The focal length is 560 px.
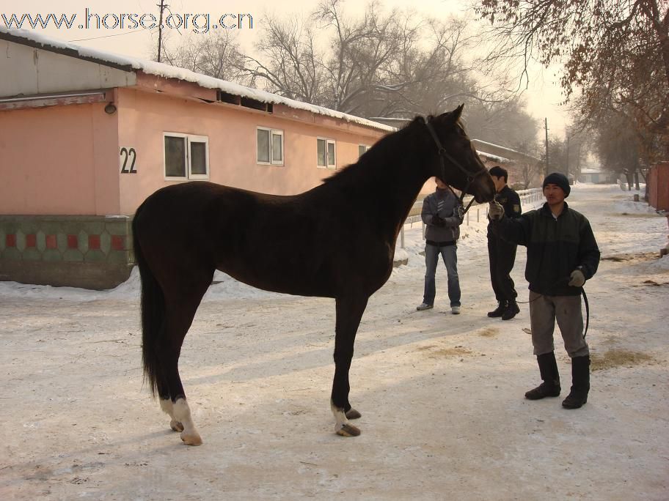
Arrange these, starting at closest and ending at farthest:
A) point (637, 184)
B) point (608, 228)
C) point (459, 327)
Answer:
point (459, 327), point (608, 228), point (637, 184)

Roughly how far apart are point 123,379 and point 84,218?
5.68 m

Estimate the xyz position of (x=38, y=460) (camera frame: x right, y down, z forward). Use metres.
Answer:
(-1.81, 1.29, 3.41)

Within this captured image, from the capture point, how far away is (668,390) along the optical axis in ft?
15.0

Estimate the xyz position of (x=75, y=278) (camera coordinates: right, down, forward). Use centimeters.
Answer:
(-464, 51, 998)

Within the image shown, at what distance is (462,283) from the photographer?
10289 millimetres

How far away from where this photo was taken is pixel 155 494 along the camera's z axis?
3008 mm

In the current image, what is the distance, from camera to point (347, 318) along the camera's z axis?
3.90 meters

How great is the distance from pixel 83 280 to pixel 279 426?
7249 millimetres

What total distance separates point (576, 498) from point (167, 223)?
2.98 meters

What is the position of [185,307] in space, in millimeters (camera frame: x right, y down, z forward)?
(-1021, 391, 3830)

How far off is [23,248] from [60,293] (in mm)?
1533

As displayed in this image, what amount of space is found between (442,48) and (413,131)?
40.7 meters

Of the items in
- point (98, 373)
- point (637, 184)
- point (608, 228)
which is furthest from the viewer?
point (637, 184)

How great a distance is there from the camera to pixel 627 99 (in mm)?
11547

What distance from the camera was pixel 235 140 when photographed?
12.0 metres

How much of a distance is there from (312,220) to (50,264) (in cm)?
804

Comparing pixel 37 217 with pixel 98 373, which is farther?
pixel 37 217

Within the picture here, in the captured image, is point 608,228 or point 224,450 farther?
point 608,228

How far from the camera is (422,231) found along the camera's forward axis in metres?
15.8

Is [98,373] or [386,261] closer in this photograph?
[386,261]

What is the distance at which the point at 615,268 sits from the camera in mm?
11492

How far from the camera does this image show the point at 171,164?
10547mm
